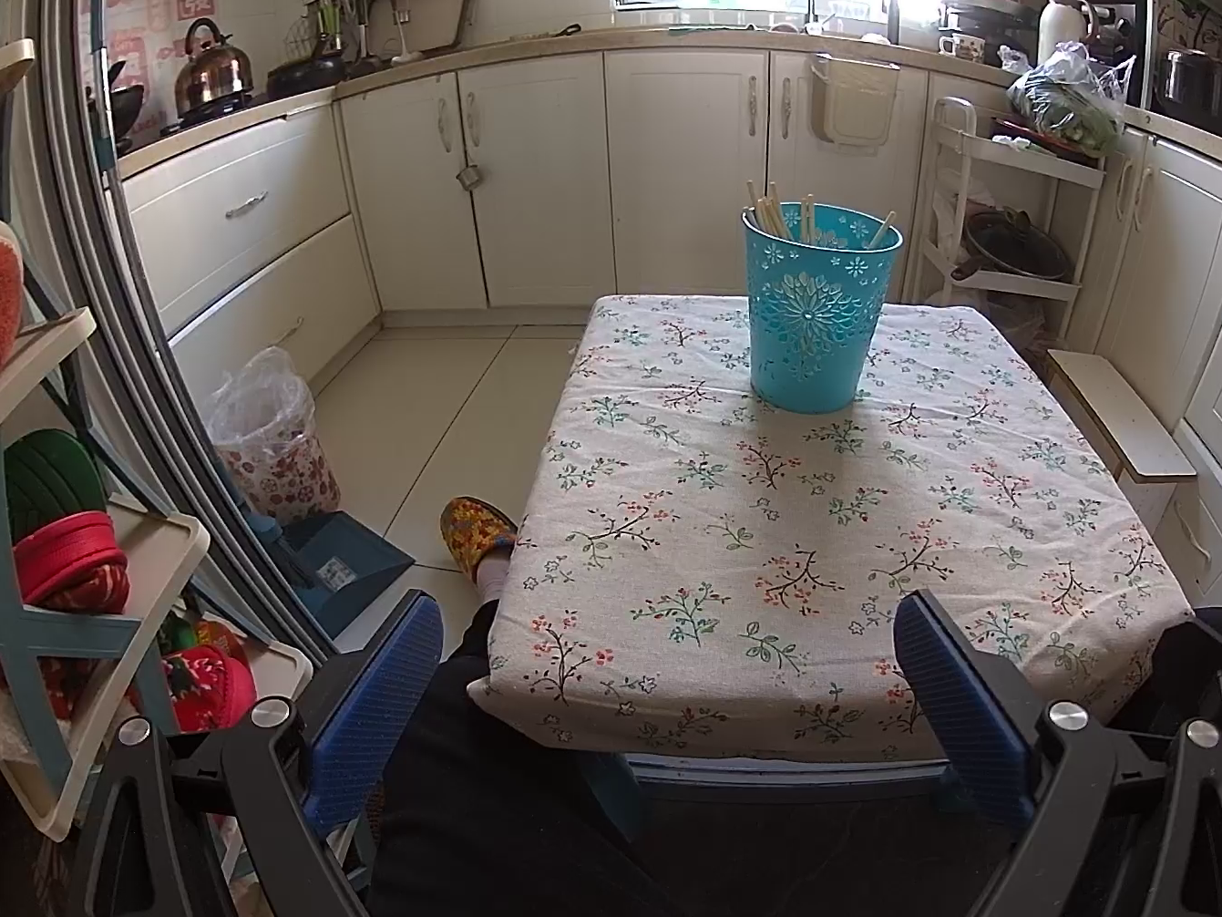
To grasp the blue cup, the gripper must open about 113 millimeters.
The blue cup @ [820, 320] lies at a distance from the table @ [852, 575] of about 200 millimeters.
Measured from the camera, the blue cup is 426 millimeters away.
